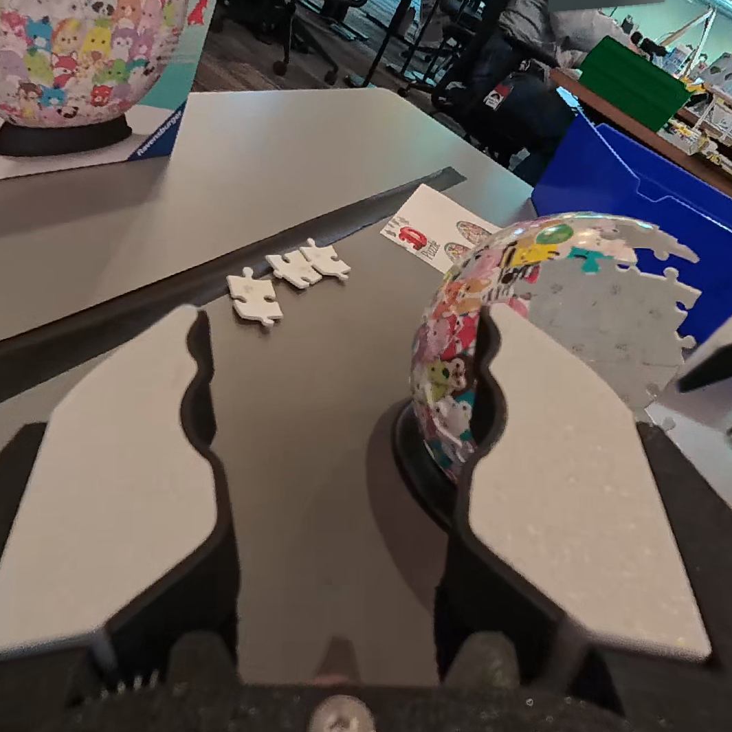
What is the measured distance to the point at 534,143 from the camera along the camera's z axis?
2.14 m

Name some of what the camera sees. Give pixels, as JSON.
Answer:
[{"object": "blue bin", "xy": [640, 196]}]

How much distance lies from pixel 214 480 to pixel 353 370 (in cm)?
20.1

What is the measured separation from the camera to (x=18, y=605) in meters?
0.06

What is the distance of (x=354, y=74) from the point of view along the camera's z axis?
3.33m

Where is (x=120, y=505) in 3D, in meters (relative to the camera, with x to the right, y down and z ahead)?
(-0.033, 0.019, 0.075)

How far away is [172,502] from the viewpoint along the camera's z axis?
0.08m

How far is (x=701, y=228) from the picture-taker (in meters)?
0.47

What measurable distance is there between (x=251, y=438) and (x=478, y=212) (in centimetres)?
39.4

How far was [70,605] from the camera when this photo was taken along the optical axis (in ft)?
0.21

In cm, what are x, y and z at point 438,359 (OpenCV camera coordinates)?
(2.6, -0.3, 20.0)

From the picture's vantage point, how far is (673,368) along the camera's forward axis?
256 millimetres

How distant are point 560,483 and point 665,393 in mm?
410

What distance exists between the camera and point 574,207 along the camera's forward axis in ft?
1.76
